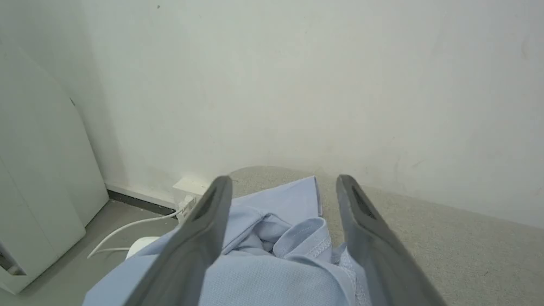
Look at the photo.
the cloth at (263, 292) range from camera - 19 centimetres
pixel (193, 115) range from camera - 64 centimetres
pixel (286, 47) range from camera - 48 centimetres
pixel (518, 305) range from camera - 24 centimetres
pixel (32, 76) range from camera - 55 centimetres
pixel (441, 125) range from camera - 45 centimetres
